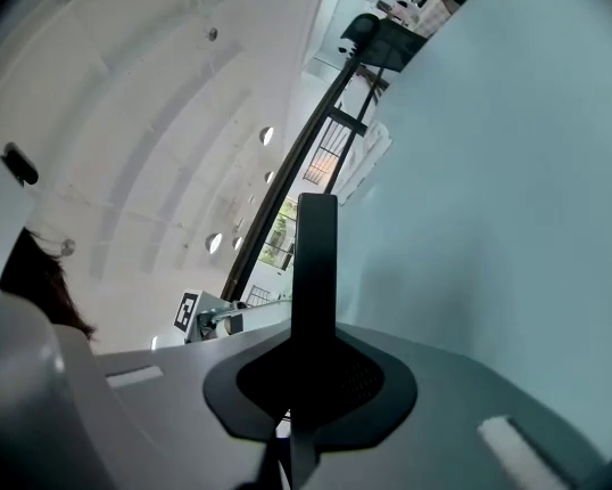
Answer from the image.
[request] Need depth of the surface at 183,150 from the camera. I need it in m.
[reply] 2.945 m
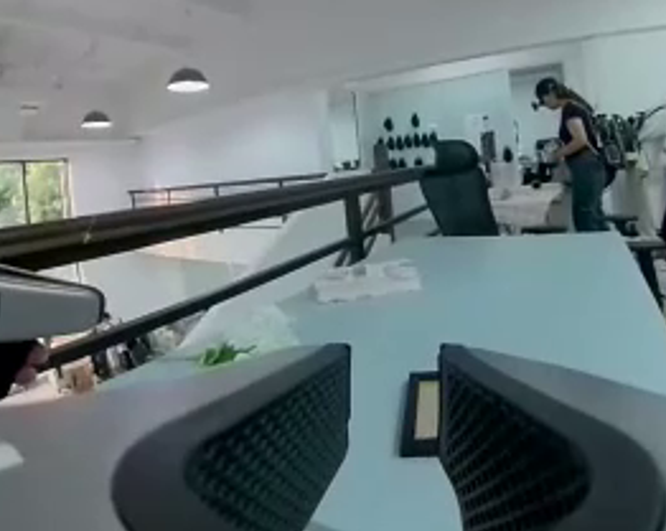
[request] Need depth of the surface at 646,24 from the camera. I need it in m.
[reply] 2.369 m
